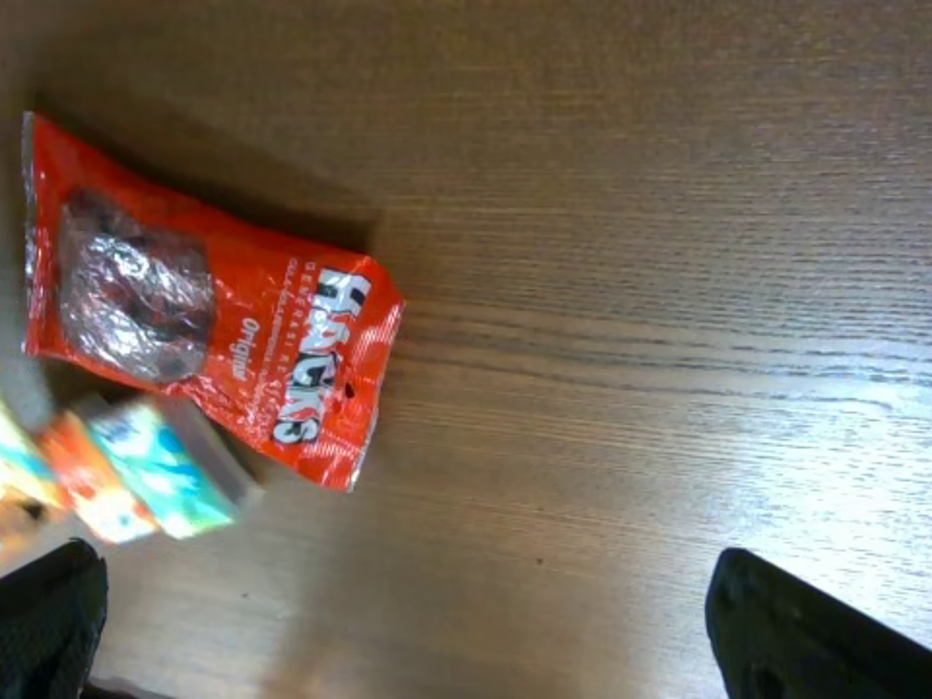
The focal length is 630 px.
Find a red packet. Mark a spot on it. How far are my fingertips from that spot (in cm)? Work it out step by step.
Where the fingertips would meet: pixel (402, 578), depth ≈ 9.5 cm
Red packet: pixel (204, 309), depth ≈ 24.2 cm
Ahead = object depth − fingertip depth = 24.2 − 9.5 = 14.7 cm
Right of the fingertips ≈ -7.6 cm
Down from the fingertips ≈ -4.9 cm
Straight-line distance = √(ahead² + right² + down²) = √(14.7² + (-7.6)² + (-4.9)²) = 17.3 cm
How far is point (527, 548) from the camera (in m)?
0.29
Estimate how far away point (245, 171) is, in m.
0.25
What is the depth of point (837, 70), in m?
0.18
